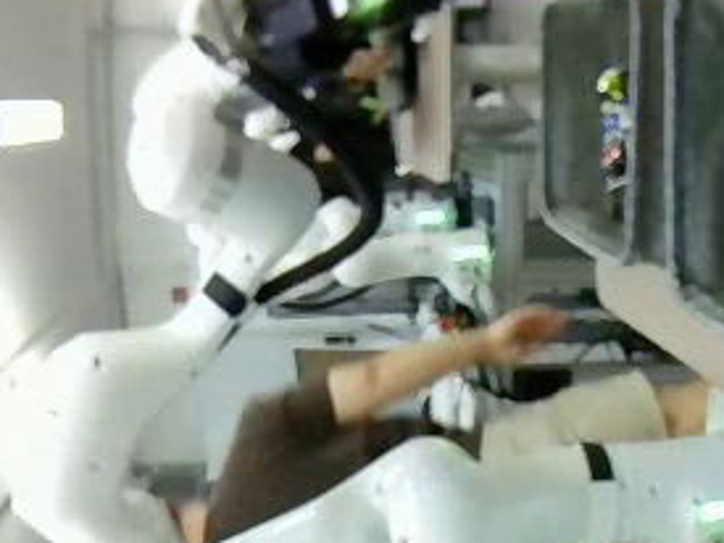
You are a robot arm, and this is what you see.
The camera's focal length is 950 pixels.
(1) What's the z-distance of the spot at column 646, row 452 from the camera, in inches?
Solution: That's 36.3 inches.
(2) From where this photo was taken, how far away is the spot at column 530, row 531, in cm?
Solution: The camera is 86.8 centimeters from the spot at column 530, row 531.
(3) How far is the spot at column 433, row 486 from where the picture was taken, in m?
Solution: Approximately 0.876 meters.
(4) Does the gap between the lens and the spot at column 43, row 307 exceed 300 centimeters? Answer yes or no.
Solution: yes
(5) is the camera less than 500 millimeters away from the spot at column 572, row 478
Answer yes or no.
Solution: no
